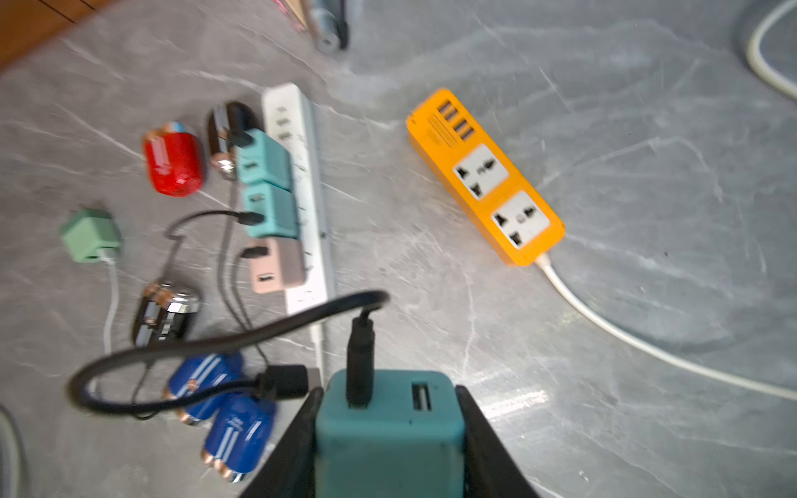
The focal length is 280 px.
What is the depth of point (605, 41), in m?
0.258
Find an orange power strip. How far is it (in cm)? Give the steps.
Position in the image: (516, 220)
Edge pixels: (418, 107), (543, 252)
Size in pixels = √((543 − 418)² + (252 − 107)²) = 191 px
Physical size ≈ 15.8 cm
Distance from the camera = focal length × physical size ÷ size in pixels = 280 × 15.8 ÷ 191 = 23.2 cm
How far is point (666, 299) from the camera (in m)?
0.234
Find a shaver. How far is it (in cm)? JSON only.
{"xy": [203, 372], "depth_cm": 26.7}
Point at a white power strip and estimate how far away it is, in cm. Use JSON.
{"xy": [286, 104], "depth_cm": 28.1}
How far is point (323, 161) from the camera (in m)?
0.297
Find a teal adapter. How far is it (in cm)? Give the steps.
Position in the image: (391, 447)
Edge pixels: (315, 433), (464, 433)
Size in pixels = 464 − 315 = 149 px
Physical size ≈ 3.9 cm
Distance from the camera = focal length × physical size ÷ size in pixels = 280 × 3.9 ÷ 149 = 7.3 cm
